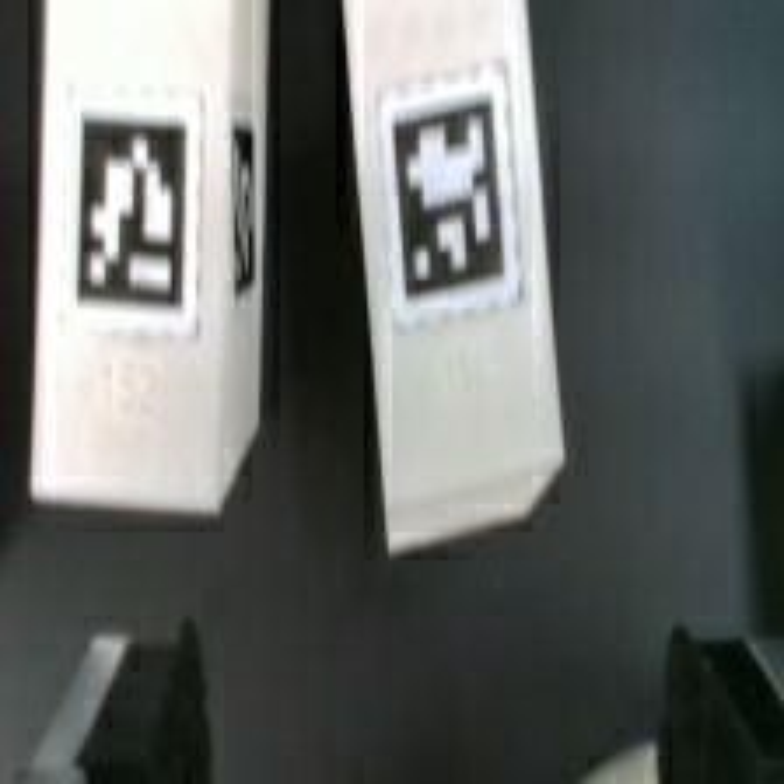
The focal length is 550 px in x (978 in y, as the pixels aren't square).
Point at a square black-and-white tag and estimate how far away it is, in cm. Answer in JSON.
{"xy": [446, 152], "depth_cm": 10.8}
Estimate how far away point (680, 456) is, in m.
0.143
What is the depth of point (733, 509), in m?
0.143
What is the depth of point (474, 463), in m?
0.107
